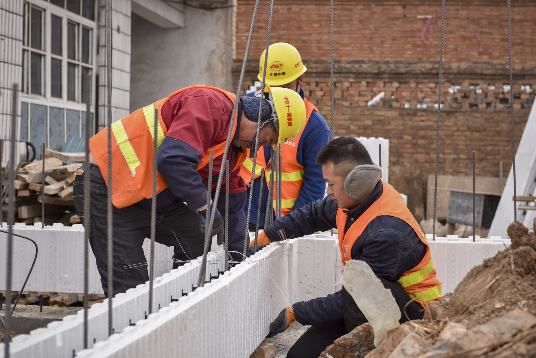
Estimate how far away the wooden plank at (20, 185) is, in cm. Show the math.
Edge pixels: (13, 183), (28, 187)
Real size ~ 17.8 cm
Size in the image = sqrt((28 - 13)**2 + (187 - 183)**2) = 16 px
Focal length ~ 510 px
Distance from the camera = focal length * real size / size in the image = 510 * 17.8 / 16 = 567.4 cm
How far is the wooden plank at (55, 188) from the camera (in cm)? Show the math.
Edge pixels: (44, 192), (68, 184)
Real size ~ 30.0 cm
Size in the image = sqrt((68 - 44)**2 + (192 - 184)**2) = 25 px
Distance from the camera = focal length * real size / size in the image = 510 * 30.0 / 25 = 612.0 cm
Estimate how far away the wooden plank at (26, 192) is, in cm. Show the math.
Edge pixels: (17, 193), (34, 192)
Real size ~ 20.1 cm
Size in the image = sqrt((34 - 17)**2 + (193 - 192)**2) = 17 px
Distance from the camera = focal length * real size / size in the image = 510 * 20.1 / 17 = 603.0 cm
